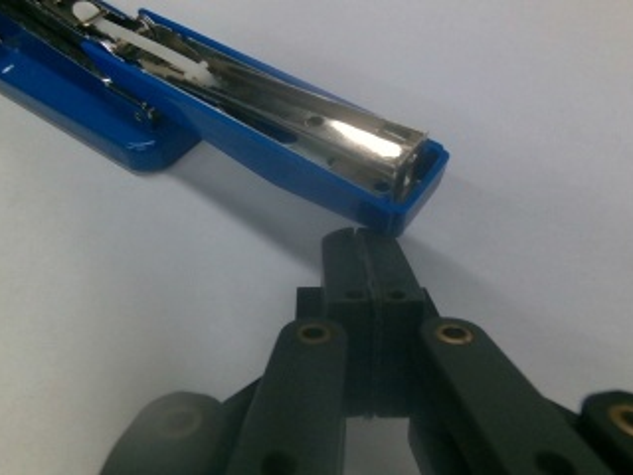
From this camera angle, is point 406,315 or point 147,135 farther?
point 147,135

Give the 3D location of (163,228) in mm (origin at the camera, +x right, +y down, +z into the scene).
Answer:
(-47, -3, 132)

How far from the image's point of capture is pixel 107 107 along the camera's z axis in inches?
5.69

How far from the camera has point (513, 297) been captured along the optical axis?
120 millimetres

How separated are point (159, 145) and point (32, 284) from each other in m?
0.055

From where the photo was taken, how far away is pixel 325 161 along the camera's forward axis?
0.102m

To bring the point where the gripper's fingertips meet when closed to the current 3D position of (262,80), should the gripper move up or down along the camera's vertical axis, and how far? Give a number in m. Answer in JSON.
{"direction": "up", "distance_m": 0.049}

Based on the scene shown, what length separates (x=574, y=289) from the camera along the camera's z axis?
121 millimetres

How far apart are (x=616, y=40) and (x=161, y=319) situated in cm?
21.4

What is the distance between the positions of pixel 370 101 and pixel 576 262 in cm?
9.0

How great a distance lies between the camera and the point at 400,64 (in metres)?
0.175

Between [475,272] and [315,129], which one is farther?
[475,272]

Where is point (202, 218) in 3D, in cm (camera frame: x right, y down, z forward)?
(-3.5, -0.6, 13.4)

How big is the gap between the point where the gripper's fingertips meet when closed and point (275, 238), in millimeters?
28

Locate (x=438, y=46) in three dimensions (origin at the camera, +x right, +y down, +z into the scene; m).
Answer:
(0.052, -0.081, 0.181)

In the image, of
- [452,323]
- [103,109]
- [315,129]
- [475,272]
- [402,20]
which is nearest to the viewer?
[452,323]

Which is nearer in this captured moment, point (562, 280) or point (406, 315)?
point (406, 315)

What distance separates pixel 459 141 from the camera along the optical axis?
0.499ft

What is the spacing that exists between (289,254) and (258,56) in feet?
0.318

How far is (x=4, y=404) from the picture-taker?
10.5 centimetres

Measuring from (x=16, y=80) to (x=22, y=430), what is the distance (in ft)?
0.402

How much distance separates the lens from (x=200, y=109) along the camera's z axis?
0.375 feet

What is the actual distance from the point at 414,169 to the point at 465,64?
104mm

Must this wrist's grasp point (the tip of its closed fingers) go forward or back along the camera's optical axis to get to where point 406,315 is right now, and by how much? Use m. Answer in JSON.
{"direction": "back", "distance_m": 0.039}

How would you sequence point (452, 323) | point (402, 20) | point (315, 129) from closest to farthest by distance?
point (452, 323), point (315, 129), point (402, 20)

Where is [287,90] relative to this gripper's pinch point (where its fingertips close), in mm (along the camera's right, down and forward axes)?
(-17, -45, 0)

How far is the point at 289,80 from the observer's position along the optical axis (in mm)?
117
